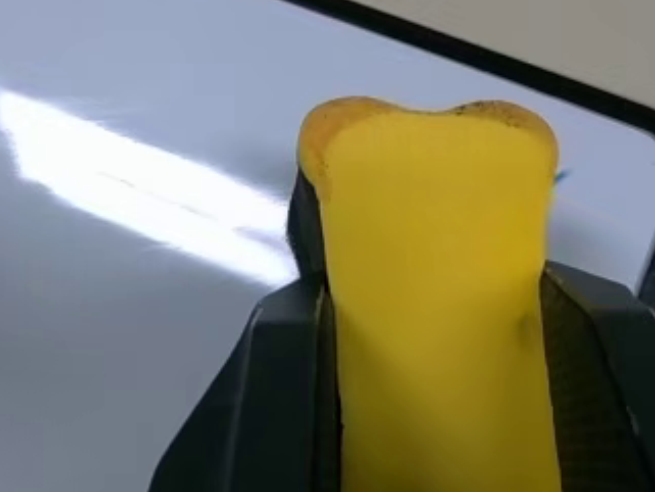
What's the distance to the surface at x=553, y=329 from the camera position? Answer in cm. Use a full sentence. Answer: Measured from the camera, the surface at x=553, y=329 is 9.2 cm away.
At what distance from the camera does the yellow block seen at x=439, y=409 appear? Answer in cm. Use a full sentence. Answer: From the lens, the yellow block seen at x=439, y=409 is about 9.2 cm away.
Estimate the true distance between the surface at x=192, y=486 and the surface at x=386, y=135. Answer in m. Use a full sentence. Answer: The estimated distance from the surface at x=386, y=135 to the surface at x=192, y=486 is 0.051 m.
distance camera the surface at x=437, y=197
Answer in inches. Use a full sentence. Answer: The estimated depth of the surface at x=437, y=197 from the camera is 3.9 in.
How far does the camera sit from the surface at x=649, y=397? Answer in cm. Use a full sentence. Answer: The estimated depth of the surface at x=649, y=397 from the camera is 6.9 cm.
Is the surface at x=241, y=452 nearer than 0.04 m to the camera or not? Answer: Nope.
